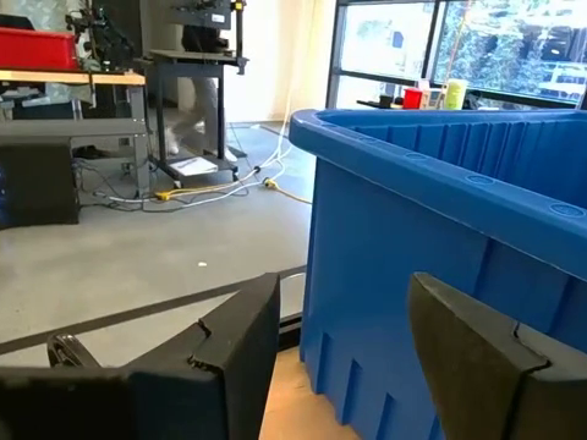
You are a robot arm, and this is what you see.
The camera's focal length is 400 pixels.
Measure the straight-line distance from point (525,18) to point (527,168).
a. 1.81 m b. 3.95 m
b
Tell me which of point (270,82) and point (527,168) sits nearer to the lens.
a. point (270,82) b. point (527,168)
b
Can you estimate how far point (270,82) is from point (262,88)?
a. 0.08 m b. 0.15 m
b
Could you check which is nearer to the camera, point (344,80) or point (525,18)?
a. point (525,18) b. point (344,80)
a
